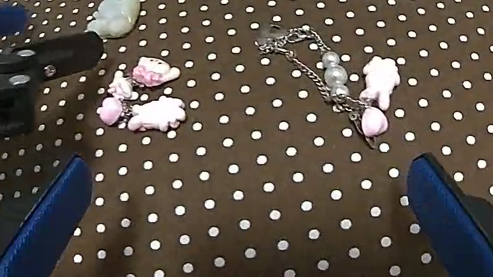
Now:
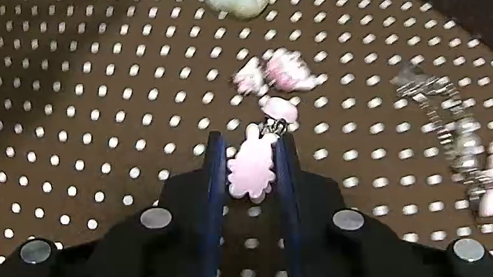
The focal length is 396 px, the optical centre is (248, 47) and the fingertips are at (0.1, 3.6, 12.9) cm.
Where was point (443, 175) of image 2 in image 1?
[320, 111]
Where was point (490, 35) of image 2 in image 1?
out of view
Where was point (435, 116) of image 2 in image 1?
[299, 61]
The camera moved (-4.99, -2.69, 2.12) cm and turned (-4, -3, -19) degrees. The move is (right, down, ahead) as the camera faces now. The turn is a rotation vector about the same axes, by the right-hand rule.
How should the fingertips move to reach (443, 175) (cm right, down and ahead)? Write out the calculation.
Same point in image 1: (320, 111)
Lens distortion: too large to triangulate
Depth by eye ≈ 14.1 cm
Right of the camera ≈ 8.0 cm
Down from the camera ≈ 5.3 cm
Offset = (right, down, depth) − fingertips = (8.0, 5.3, 14.1) − (0.1, 3.6, 12.9) = (7.9, 1.7, 1.2) cm
Between the fingers? no
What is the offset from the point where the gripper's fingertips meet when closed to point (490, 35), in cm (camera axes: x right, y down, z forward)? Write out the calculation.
Same point in image 1: out of view, so can't triangulate
Depth by eye ≈ 17.6 cm
Right of the camera ≈ 12.5 cm
Down from the camera ≈ -0.6 cm
Offset = (right, down, depth) − fingertips = (12.5, -0.6, 17.6) − (0.1, 3.6, 12.9) = (12.4, -4.2, 4.7) cm
Between the fingers? no
